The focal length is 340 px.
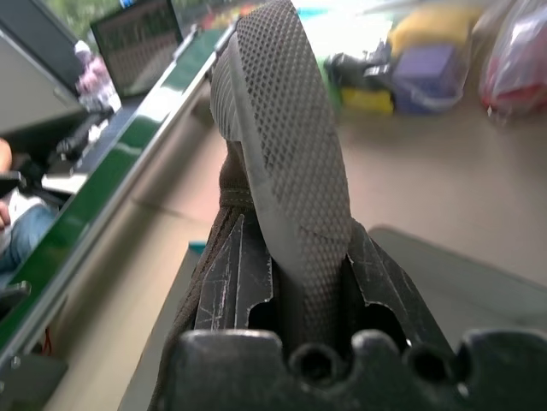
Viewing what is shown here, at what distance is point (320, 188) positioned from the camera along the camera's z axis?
0.066 metres

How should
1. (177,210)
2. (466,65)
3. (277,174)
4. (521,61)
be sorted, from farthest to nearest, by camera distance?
(177,210) > (466,65) > (521,61) > (277,174)

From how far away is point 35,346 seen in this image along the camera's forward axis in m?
0.360

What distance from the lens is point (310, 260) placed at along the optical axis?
66 mm

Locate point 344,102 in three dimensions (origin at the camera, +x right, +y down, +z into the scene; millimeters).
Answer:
(88, -122, 399)

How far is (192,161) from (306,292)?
44.9cm

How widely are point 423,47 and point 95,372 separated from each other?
471mm

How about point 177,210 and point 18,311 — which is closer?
point 18,311

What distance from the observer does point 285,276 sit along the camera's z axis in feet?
0.219

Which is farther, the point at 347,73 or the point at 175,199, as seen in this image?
the point at 175,199

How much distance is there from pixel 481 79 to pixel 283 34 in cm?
30.9

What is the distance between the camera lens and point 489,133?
30.9 centimetres

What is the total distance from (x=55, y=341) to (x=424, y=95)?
0.494 metres

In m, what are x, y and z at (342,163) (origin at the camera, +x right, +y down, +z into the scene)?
(0.015, -0.008, 0.068)

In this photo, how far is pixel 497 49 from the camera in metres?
0.279

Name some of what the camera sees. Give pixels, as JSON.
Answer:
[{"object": "person", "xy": [11, 205]}]

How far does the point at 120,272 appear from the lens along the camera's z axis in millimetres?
420

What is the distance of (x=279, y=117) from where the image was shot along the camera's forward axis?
68 millimetres
